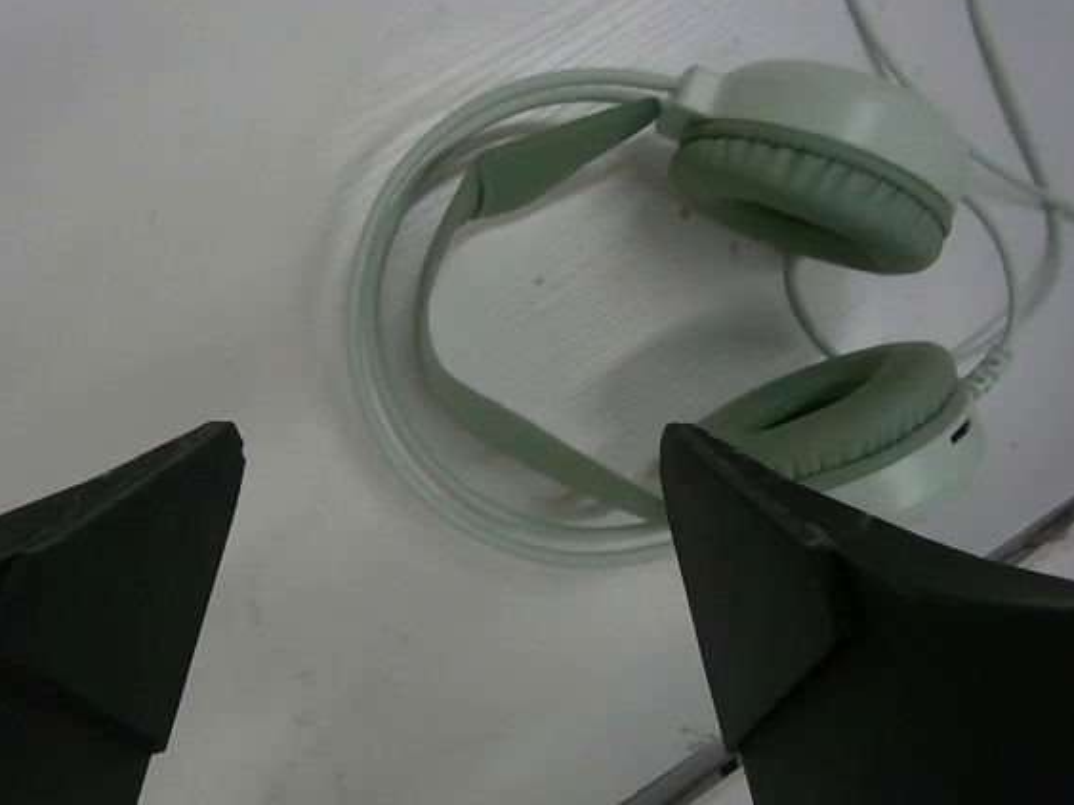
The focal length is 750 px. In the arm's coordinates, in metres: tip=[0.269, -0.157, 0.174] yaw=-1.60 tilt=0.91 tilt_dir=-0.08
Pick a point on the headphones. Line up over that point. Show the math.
Headphones: pixel (830, 165)
Going straight down, the gripper lands at: (452, 402)
Offset right in the picture ~ 0.123 m
Offset up in the picture ~ 0.080 m
Picture right, in the arm's axes = (cos(yaw), sin(yaw)) = (cos(-1.60), sin(-1.60)) = (-0.029, -1.000)
Picture up, in the arm's axes = (-sin(yaw), cos(yaw)) = (1.000, -0.029)
Move = offset right * picture right + offset up * picture up = 0.123 * (-0.029, -1.000) + 0.080 * (1.000, -0.029) = (0.076, -0.125) m
Target = tip + move = (0.269, -0.157) + (0.076, -0.125) = (0.345, -0.282) m
Length of the move = sqrt(0.076**2 + (-0.125)**2) = 0.146 m
Lined up before the move (within 0.02 m)? 0.146 >= 0.02, so no
